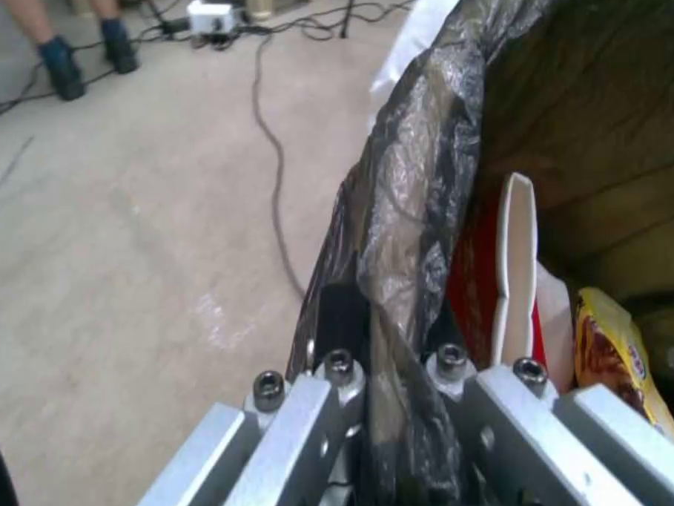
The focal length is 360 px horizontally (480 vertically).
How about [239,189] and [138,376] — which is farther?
[239,189]

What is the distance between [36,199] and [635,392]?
115.6cm

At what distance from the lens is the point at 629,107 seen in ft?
0.569

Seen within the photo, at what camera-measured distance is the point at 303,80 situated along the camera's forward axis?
1213mm

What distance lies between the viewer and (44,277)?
74.1 cm

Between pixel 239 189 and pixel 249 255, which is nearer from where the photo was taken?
pixel 249 255

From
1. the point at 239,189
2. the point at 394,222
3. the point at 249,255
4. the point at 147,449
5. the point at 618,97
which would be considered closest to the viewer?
the point at 394,222

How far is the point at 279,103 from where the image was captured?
1.126m

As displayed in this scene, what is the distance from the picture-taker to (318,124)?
105.2 cm

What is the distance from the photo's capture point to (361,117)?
1.066 metres

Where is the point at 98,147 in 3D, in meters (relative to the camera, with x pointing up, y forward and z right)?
(0.223, 1.017, -0.670)

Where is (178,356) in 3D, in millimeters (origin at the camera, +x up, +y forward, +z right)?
(-136, 632, -278)

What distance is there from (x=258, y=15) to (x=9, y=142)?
95.4 cm

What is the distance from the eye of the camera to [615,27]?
0.494ft

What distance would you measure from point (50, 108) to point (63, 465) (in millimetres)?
994

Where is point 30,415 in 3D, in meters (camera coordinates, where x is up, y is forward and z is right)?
(-0.195, 0.573, -0.489)

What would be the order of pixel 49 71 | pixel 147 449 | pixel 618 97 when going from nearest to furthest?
pixel 618 97 → pixel 147 449 → pixel 49 71

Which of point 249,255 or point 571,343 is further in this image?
point 249,255

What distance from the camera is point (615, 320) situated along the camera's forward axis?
8.66 inches

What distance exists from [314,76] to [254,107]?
237mm

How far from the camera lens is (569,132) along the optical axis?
0.188m

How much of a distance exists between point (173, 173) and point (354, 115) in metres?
0.514

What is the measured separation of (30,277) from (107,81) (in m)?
0.718
